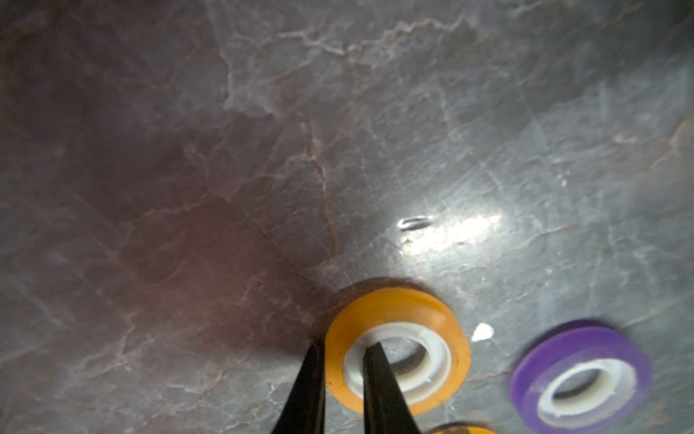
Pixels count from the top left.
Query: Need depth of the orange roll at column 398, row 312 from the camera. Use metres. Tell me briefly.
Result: Its depth is about 0.084 metres.
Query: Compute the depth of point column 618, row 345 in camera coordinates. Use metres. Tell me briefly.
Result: I'd estimate 0.095 metres.
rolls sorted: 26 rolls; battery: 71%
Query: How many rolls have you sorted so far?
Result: I have sorted 26 rolls so far.
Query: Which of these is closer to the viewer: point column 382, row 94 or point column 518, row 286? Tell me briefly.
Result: Point column 382, row 94, by the look of it.
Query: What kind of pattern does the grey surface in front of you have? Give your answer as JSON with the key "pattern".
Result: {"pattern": "marble-like veins"}
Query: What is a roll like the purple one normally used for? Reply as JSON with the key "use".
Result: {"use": "sticking or sealing things with tape"}
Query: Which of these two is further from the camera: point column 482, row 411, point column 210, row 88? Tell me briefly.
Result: Point column 482, row 411 is the farther one.
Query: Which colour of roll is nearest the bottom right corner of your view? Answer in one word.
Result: Purple
